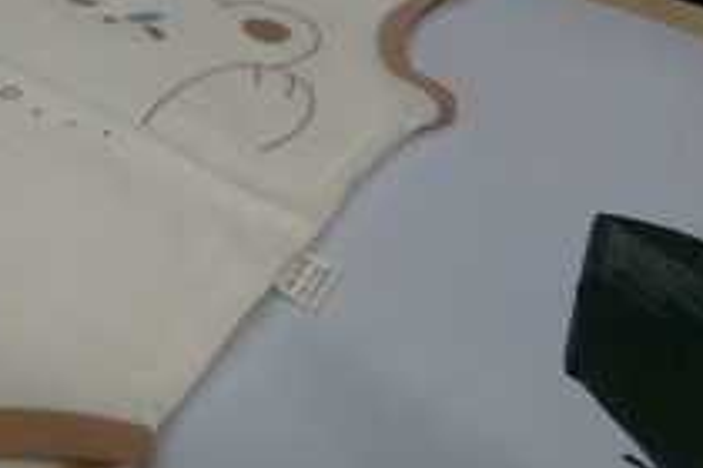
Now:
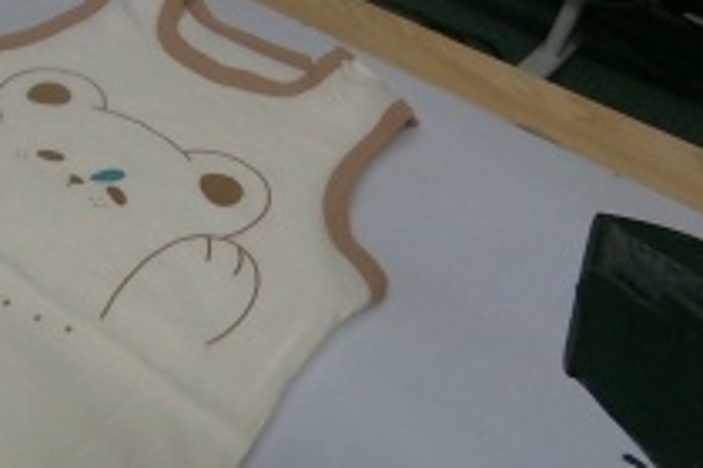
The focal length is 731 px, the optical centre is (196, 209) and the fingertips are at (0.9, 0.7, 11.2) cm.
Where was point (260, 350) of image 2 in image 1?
[321, 154]
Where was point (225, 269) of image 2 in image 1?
[276, 90]
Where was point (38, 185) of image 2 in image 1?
[70, 23]
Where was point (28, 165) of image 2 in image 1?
[59, 7]
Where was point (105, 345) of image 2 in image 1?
[148, 146]
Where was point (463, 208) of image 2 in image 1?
[530, 51]
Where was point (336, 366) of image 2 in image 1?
[407, 172]
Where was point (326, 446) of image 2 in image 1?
[403, 237]
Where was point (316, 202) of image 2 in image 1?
[369, 41]
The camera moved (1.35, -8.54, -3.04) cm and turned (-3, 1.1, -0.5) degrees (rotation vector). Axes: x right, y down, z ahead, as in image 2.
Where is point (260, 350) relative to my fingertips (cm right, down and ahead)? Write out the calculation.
Match in image 1: (321, 154)
Lens distortion: small
With the camera's turn undone = (321, 154) rotated by (3, -1.1, 0.5) degrees = (308, 117)
Disparity in y = 117 - 350 = -233 px
Pixels from centre = 117 - 209 = -92 px
Depth = (focal length * move down - pixels from centre * move ahead) / disparity = (731 * (-8.54) - (-92) * (-3.04)) / (-233) = (-6242.74 - 279.68) / (-233) = -6522.42 / (-233) = 28.0 cm
Right of the camera = (x - centre x) * depth / focal length = (260 - 196) * 28.0 / 731 = 2.5 cm
Down from the camera = (y - centre y) * depth / focal length = (350 - 209) * 28.0 / 731 = 5.4 cm
Offset = (right, down, depth) - fingertips = (2.5, 5.4, 28.0) - (0.9, 0.7, 11.2) = (1.6, 4.7, 16.8) cm
Between the fingers? no
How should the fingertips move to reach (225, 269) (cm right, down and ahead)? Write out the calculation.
Match in image 1: (276, 90)
Lens distortion: small
With the camera's turn undone = (276, 90) rotated by (3, -1.1, 0.5) degrees = (264, 51)
Disparity in y = 51 - 269 = -218 px
Pixels from centre = 51 - 209 = -158 px
Depth = (focal length * move down - pixels from centre * move ahead) / disparity = (731 * (-8.54) - (-158) * (-3.04)) / (-218) = (-6242.74 - 480.32) / (-218) = -6723.06 / (-218) = 30.8 cm
Right of the camera = (x - centre x) * depth / focal length = (225 - 196) * 30.8 / 731 = 1.2 cm
Down from the camera = (y - centre y) * depth / focal length = (269 - 209) * 30.8 / 731 = 2.5 cm
Offset = (right, down, depth) - fingertips = (1.2, 2.5, 30.8) - (0.9, 0.7, 11.2) = (0.3, 1.8, 19.6) cm
Between the fingers? no
